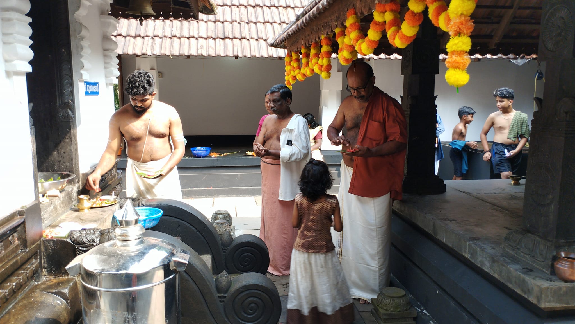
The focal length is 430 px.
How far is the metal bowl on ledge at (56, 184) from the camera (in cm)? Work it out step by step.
Edges: (38, 176), (75, 176)
True span ≈ 33.3 cm
Span in pixels = 75 − 38 = 37 px
Distance = focal length × true span / span in pixels = 430 × 33.3 / 37 = 387.0 cm
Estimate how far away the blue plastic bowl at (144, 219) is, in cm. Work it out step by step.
Edges: (113, 215), (160, 218)
True span ≈ 35.9 cm
Span in pixels = √((160 − 113)² + (218 − 215)²) = 47 px
Distance = focal length × true span / span in pixels = 430 × 35.9 / 47 = 328.4 cm
